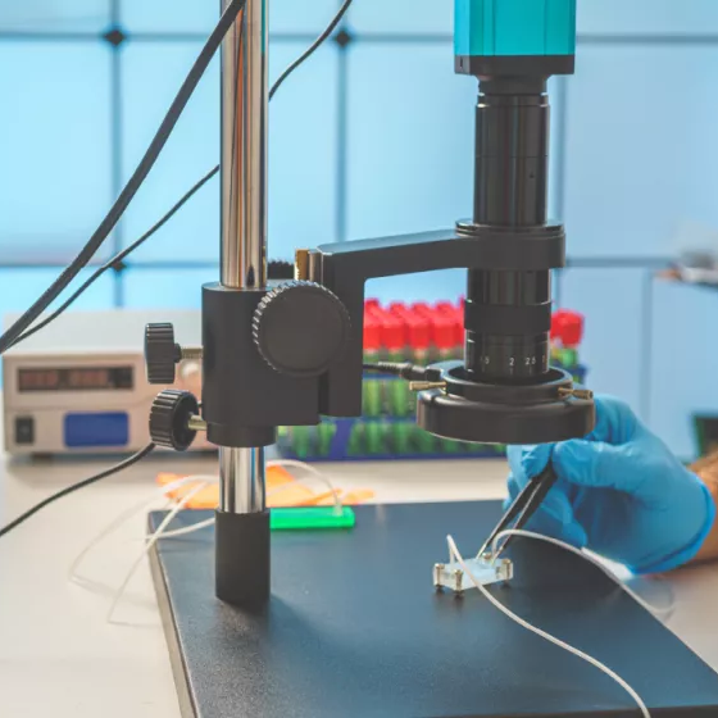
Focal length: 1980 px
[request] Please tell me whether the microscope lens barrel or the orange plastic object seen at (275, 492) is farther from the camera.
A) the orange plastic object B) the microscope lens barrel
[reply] A
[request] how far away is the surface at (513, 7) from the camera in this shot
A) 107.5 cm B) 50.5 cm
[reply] A
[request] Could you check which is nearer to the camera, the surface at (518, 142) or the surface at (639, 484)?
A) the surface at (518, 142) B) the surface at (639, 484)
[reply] A
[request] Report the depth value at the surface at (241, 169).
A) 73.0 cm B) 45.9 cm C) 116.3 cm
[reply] C
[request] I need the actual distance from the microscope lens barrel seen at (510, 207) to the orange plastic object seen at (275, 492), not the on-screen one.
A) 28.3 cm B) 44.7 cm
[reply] B
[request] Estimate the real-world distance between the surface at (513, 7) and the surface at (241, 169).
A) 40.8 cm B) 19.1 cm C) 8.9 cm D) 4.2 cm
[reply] B
